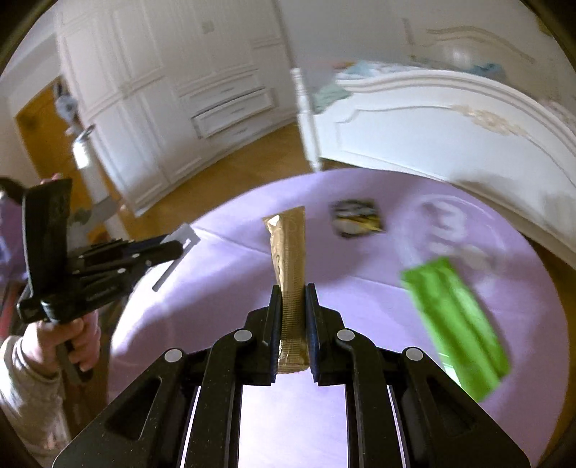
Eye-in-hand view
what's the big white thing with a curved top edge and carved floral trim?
It's the end board of a bed.
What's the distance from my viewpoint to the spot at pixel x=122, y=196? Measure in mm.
1496
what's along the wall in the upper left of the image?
white cabinets with drawers
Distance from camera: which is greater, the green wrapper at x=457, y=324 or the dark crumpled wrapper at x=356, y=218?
dark crumpled wrapper
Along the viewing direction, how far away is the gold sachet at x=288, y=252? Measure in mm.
118
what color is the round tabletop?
light purple
